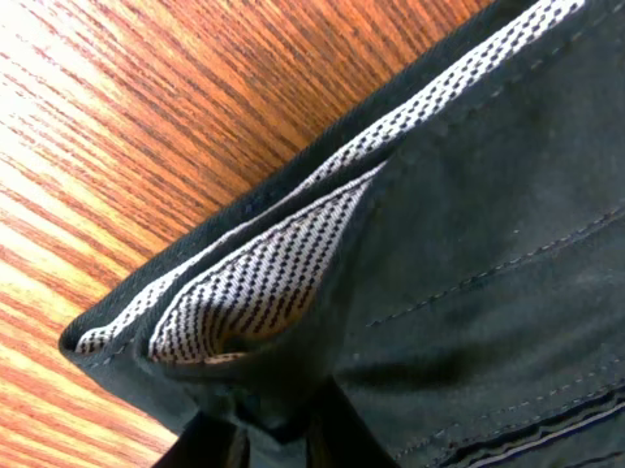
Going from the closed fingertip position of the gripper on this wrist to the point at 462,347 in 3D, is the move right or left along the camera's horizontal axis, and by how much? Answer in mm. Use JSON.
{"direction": "right", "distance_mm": 43}

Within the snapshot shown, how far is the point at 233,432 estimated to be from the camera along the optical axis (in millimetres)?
67

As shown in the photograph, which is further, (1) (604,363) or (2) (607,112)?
(1) (604,363)

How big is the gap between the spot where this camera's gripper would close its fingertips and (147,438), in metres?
0.043

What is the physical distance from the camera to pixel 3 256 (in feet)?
0.240

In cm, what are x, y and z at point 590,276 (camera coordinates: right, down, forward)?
(6.0, 0.9, 9.5)

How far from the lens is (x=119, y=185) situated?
0.071m

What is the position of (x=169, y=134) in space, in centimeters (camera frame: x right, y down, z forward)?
(-2.4, -1.6, 6.8)

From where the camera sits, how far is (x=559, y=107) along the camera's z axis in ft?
0.244

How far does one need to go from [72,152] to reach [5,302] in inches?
1.42

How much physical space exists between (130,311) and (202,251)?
0.019 m

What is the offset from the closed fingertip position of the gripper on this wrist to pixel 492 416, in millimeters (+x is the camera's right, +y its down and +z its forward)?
(57, 16, 23)

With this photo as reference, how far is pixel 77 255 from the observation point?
3.00 inches

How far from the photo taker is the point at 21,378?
0.090 meters

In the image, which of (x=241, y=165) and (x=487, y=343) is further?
(x=487, y=343)

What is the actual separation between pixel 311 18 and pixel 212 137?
0.078 ft

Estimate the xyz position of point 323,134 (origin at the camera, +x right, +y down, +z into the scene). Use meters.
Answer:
(0.002, -0.017, 0.072)

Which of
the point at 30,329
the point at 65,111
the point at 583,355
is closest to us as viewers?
the point at 65,111

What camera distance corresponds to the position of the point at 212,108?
67 mm

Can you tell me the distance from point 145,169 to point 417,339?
0.068 m

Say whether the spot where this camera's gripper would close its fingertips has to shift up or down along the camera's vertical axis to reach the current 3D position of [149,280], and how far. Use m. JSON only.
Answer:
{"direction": "up", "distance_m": 0.025}

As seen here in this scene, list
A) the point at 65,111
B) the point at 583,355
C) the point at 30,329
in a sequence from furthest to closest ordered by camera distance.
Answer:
1. the point at 583,355
2. the point at 30,329
3. the point at 65,111

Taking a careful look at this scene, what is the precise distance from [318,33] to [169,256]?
46 mm

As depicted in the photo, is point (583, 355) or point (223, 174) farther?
point (583, 355)

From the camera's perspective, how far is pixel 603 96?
75 mm

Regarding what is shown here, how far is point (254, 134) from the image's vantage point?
0.071 m
